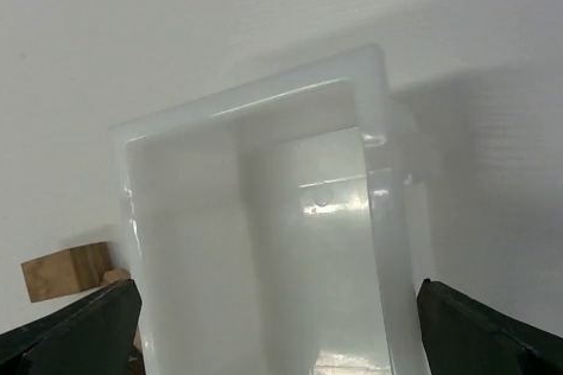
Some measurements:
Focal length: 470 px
Question: Does the width of the brown wooden block at column 71, row 271 exceed 1.5 cm?
Answer: yep

Question: The translucent white tray at column 267, row 191 and the brown wooden block at column 71, row 271: which one is nearer to the camera?
Answer: the translucent white tray

Question: How far would I have to move to get from the brown wooden block at column 71, row 271 to the translucent white tray at column 267, row 191 in a straight line (centimeters)?
Answer: about 14.6 cm

